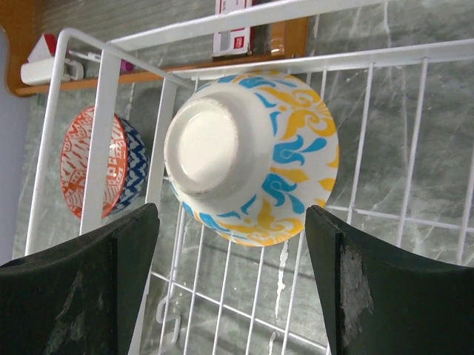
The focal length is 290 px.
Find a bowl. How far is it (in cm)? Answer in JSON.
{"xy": [252, 146], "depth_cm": 14.8}
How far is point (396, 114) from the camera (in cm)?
19.8
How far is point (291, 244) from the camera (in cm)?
23.4
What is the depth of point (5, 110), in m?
0.49
